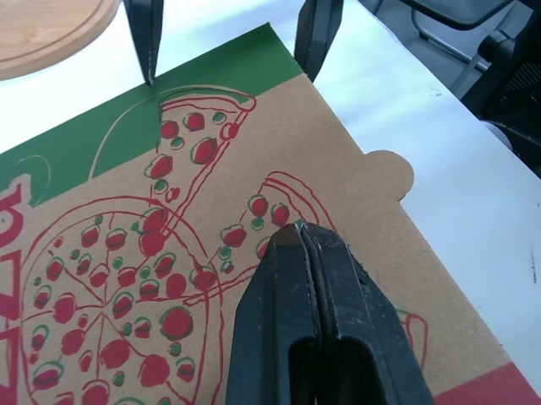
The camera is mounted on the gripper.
### Please identify which of the point at column 65, row 143 and the point at column 334, row 173 is nearest the camera.
The point at column 334, row 173.

### Assess if the point at column 172, row 234 is at a larger distance from the camera than the point at column 162, row 131. Yes or no?
No.

### Give an estimate of the distance between the point at column 65, row 143 and the point at column 144, row 138. Answer in meters.
0.042 m.

